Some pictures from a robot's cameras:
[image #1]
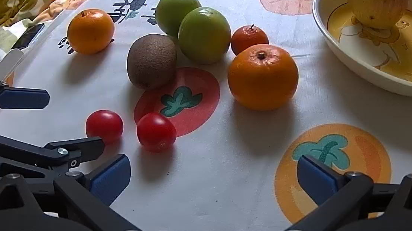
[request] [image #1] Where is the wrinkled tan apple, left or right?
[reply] Right.
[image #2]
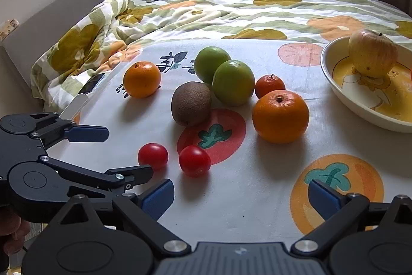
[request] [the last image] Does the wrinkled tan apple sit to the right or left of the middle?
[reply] Right.
